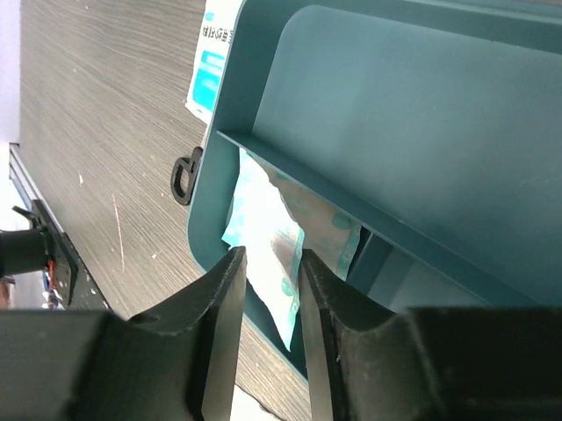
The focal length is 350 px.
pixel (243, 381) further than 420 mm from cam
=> nope
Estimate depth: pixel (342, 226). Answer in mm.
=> 161
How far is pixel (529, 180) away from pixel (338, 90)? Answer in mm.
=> 86
